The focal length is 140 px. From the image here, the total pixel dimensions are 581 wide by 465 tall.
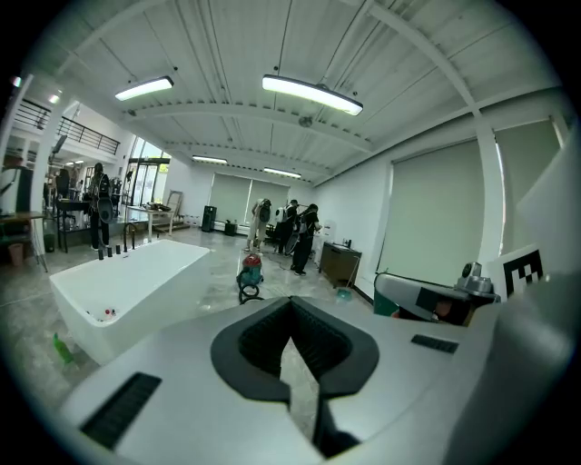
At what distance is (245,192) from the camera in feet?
16.67

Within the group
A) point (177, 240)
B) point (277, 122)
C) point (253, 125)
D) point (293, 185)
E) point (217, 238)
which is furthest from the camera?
point (293, 185)

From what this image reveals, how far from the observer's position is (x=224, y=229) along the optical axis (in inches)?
203.29

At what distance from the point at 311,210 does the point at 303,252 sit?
37.38 inches

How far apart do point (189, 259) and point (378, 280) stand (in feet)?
5.25

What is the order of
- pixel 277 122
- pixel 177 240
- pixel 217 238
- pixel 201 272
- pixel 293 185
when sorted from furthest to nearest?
pixel 293 185, pixel 217 238, pixel 177 240, pixel 277 122, pixel 201 272

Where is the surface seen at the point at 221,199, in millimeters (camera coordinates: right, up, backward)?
(-2732, 1176, -4983)

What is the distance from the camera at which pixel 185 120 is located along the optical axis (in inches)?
84.72

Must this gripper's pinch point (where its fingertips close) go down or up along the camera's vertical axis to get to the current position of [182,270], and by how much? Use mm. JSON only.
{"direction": "down", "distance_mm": 305}

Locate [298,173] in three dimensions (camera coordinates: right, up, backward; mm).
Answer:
(248, 1830, -4334)

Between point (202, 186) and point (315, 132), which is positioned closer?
point (315, 132)

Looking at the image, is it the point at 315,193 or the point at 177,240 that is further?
the point at 315,193

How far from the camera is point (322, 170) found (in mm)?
4222

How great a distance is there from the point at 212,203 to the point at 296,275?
432.8 cm

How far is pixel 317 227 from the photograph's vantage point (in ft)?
9.63

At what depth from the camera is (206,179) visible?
4764 millimetres

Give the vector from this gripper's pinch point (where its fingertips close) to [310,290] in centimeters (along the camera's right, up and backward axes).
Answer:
(33.7, -103.9, -221.0)

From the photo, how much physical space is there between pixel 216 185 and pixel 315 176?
12.714ft

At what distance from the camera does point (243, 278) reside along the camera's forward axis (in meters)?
2.04

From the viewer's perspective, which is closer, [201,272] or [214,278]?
[201,272]

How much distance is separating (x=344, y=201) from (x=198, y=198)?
5.32 m

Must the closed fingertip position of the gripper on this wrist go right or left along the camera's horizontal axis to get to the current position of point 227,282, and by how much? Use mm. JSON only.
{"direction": "left", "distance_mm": 1016}

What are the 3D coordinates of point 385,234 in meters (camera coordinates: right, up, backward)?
(1.805, -0.106, -2.314)

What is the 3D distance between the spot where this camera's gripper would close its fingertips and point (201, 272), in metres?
1.74

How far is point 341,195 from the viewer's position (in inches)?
145.64

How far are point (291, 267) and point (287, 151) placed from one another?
3.15 m

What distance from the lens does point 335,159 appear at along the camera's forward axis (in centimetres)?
352.1
